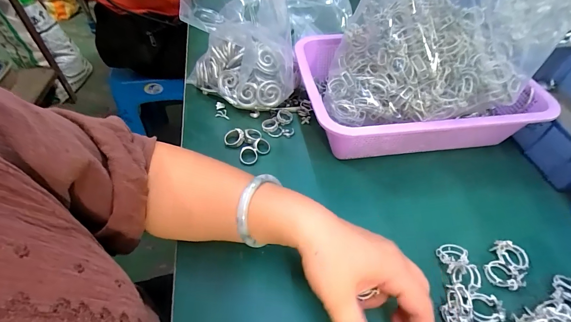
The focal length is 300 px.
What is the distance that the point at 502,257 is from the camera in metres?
0.308

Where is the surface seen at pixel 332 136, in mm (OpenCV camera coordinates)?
(52, -27, 334)

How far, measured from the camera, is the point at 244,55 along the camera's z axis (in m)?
0.432

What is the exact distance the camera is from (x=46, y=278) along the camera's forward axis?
0.543ft

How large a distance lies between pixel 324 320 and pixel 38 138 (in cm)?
26.3

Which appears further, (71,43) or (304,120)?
(71,43)

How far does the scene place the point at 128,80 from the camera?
931 millimetres

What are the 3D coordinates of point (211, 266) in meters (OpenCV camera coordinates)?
(-0.075, 0.107, 0.304)

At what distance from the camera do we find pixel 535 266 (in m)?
0.308

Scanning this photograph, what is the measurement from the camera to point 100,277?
0.198 m

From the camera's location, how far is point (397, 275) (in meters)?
0.221

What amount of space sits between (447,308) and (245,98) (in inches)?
13.73

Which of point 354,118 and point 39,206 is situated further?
point 354,118

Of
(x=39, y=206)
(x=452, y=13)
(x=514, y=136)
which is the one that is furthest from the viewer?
(x=514, y=136)

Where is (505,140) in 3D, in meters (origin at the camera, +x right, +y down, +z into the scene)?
(0.311, -0.030, 0.424)

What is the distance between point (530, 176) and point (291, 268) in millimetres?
339

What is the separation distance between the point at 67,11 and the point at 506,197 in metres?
2.729

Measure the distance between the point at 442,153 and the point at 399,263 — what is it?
251mm

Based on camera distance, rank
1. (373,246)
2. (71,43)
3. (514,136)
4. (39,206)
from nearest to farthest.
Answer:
1. (39,206)
2. (373,246)
3. (514,136)
4. (71,43)

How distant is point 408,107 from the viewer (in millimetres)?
343

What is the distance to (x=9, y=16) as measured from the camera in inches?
50.07

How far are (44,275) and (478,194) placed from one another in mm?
428

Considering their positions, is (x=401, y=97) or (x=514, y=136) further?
(x=514, y=136)
